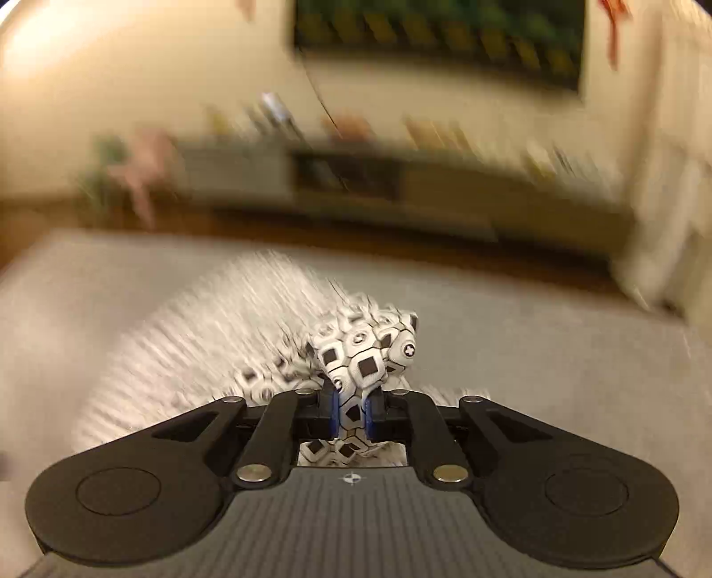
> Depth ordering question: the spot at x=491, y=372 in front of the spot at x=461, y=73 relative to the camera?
Yes.
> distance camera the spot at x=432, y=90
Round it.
Approximately 128 cm.
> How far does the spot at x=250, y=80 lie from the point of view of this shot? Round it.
Approximately 135 cm.
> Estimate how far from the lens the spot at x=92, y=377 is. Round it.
Approximately 25 cm.
